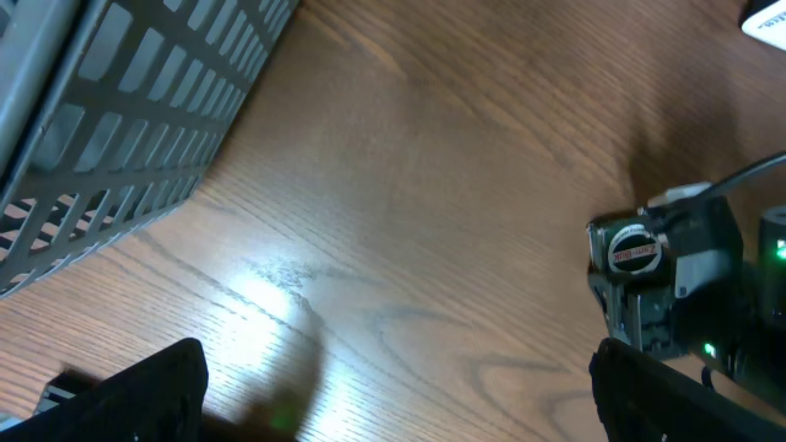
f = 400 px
**Question:** Fingertips to the round label, what's the distance?
A: 313 mm B: 186 mm C: 525 mm
**Answer:** A

